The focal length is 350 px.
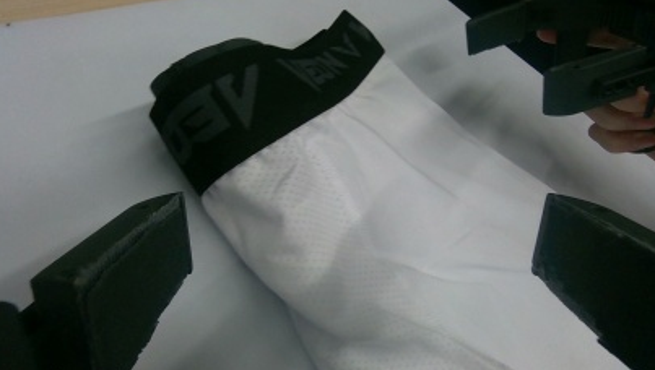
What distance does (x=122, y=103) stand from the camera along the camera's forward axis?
15.7cm

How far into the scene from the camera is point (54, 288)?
52 mm

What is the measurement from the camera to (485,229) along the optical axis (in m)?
0.201

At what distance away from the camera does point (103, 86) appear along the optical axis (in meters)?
0.158

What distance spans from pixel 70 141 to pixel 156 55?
0.220ft

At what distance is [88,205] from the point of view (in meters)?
0.127

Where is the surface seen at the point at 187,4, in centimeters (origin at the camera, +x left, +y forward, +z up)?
(8.6, 21.5, 11.2)

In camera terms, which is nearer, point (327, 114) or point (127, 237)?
point (127, 237)

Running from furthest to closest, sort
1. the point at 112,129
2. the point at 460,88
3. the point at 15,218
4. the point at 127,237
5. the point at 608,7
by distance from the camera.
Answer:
the point at 460,88, the point at 608,7, the point at 112,129, the point at 15,218, the point at 127,237

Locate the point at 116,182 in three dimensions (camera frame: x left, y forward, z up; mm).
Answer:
(81, 135, 1)

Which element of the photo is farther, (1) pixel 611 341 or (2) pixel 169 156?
(2) pixel 169 156

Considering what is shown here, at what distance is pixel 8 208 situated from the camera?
117mm

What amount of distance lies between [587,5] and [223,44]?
0.223 meters

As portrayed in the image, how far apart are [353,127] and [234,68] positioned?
0.213 ft

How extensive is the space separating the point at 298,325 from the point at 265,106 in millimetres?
81

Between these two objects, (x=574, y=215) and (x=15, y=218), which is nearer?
(x=574, y=215)

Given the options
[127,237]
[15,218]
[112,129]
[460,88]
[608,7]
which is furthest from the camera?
[460,88]

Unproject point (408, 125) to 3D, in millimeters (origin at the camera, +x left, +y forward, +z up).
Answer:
(-50, 217, 37)

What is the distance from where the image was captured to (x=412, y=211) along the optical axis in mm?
185

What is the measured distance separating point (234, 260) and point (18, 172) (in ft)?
0.267

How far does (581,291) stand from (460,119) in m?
0.202

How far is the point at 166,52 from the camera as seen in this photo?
18.5 cm

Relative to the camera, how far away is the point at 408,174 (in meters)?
0.197
